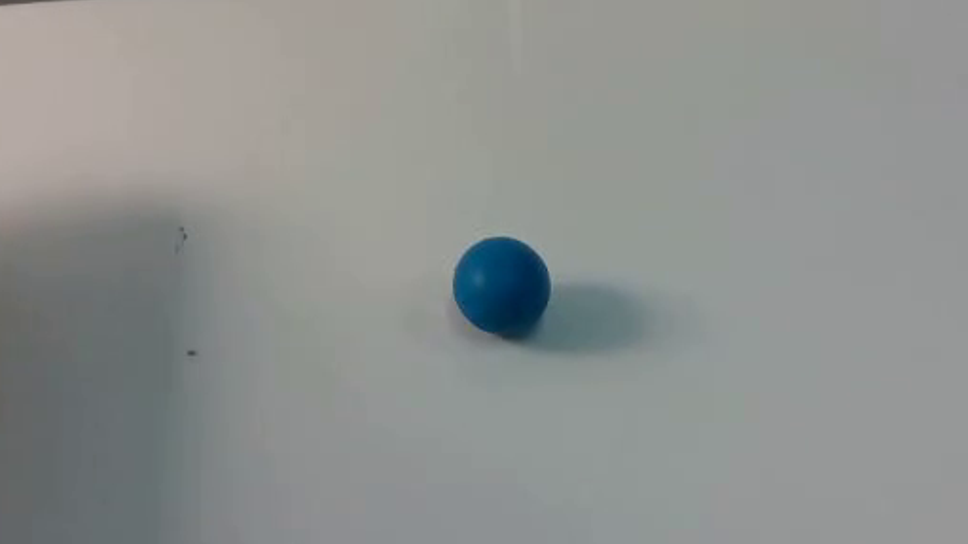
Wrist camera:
To grasp the small blue ball at (501, 283), the gripper must open about 1.7 in.
From the look of it, the small blue ball at (501, 283) is 19.5 in from the camera.
